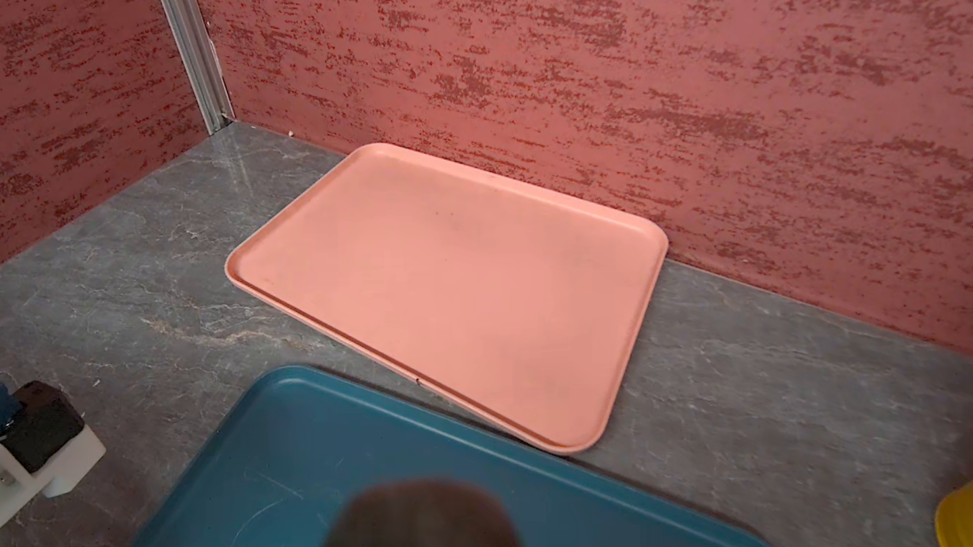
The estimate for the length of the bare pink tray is 384 millimeters.
